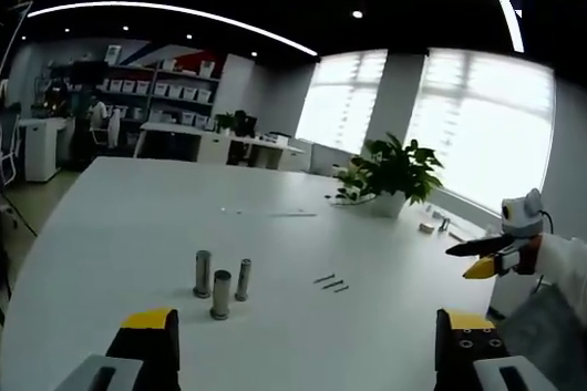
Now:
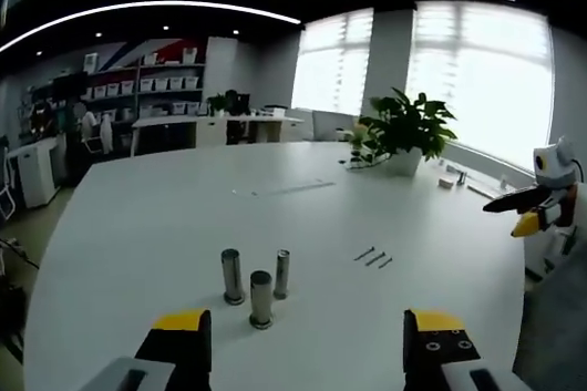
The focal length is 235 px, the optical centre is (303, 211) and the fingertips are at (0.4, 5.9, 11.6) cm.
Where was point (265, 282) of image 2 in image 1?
[226, 279]
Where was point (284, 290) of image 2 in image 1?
[243, 294]
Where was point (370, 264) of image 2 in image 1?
[327, 288]
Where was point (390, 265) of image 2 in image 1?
[345, 291]
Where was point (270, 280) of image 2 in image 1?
[231, 280]
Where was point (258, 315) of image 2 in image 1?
[217, 308]
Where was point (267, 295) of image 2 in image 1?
[226, 291]
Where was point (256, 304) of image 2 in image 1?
[216, 297]
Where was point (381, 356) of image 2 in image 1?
[324, 366]
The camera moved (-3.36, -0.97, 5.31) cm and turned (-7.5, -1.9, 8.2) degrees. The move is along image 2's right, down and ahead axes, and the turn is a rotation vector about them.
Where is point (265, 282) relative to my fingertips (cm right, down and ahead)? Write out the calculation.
In image 1: (226, 279)
Lens distortion: too large to triangulate
Depth by eye ≈ 20.0 cm
Right of the camera ≈ -3.3 cm
Down from the camera ≈ 6.4 cm
Offset = (right, down, depth) - fingertips = (-3.3, 6.4, 20.0) - (0.4, 5.9, 11.6) = (-3.7, 0.5, 8.4) cm
Would closing now pinch that exact spot? no
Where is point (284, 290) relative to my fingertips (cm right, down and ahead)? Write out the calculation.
In image 1: (243, 294)
Lens distortion: too large to triangulate
Depth by eye ≈ 26.3 cm
Right of the camera ≈ -2.3 cm
Down from the camera ≈ 9.3 cm
Offset = (right, down, depth) - fingertips = (-2.3, 9.3, 26.3) - (0.4, 5.9, 11.6) = (-2.7, 3.4, 14.7) cm
Would closing now pinch that exact spot? no
